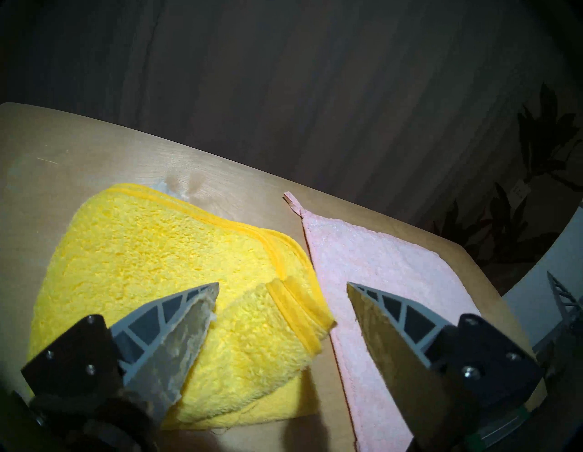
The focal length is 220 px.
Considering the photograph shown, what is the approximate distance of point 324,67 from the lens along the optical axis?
744 mm

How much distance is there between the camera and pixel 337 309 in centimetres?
22.1

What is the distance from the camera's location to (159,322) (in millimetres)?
78

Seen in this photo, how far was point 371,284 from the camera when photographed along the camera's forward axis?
27.6 cm

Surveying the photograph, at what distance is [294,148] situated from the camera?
92.2 centimetres

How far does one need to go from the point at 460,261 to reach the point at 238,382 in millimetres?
606

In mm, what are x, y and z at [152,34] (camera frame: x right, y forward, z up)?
(-463, 607, 654)

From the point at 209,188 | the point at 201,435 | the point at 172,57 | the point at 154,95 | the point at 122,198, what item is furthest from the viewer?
the point at 154,95

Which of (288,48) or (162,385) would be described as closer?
(162,385)

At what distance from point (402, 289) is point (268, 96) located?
0.790 meters

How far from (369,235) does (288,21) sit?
763 mm

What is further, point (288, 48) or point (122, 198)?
point (288, 48)

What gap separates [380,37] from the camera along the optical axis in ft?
2.236

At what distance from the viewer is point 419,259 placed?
1.289ft

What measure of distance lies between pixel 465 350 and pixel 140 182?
1.018ft

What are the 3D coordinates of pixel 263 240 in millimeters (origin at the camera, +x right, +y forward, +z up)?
(-21, 195, -14)

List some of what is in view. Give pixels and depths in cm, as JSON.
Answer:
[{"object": "folded yellow towel", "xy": [151, 261], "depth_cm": 12.6}]

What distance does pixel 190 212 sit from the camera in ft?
0.565
